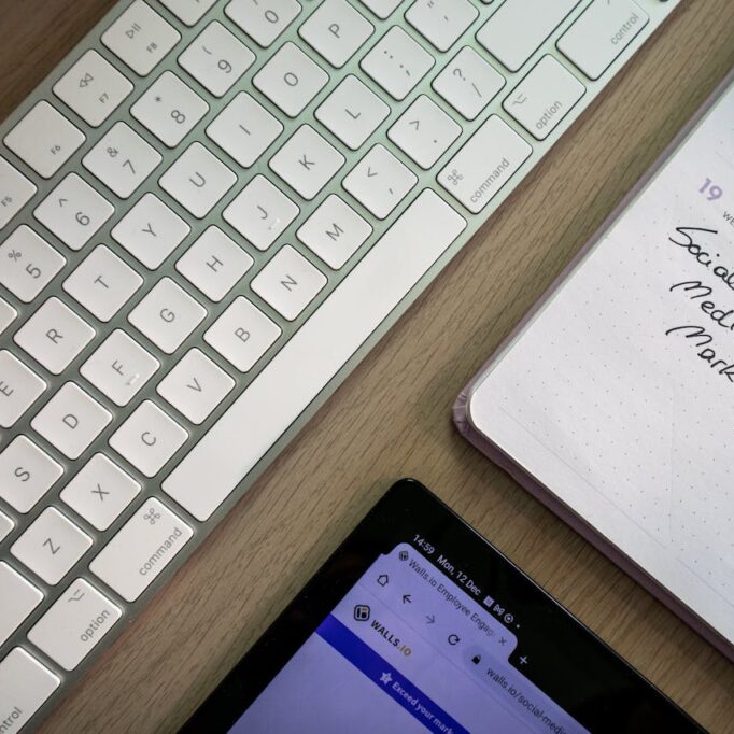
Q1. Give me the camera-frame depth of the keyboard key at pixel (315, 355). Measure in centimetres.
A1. The keyboard key at pixel (315, 355) sits about 34.3 centimetres away.

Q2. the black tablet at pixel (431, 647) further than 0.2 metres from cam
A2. Yes.

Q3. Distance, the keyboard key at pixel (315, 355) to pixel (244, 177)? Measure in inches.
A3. I'd say 2.0 inches.

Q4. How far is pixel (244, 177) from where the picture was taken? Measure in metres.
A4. 0.344 metres.

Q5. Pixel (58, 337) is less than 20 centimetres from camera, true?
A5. No.

